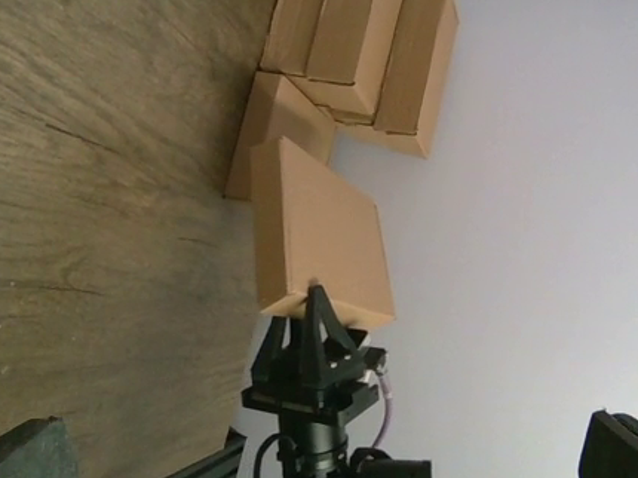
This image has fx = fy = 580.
What's the range from the camera to the spot at pixel (x=284, y=193)? Roughly is fine. Answer: It's roughly 469 mm from the lens.
What's the range from the camera to the spot at pixel (x=83, y=213)? Roughly is fine. Answer: It's roughly 410 mm from the lens.
What's the range from the camera to the spot at pixel (x=524, y=69)? Roughly is fine. Answer: It's roughly 752 mm from the lens.
What's the range from the camera to the spot at pixel (x=17, y=66)? Roughly is fine. Answer: It's roughly 332 mm from the lens.
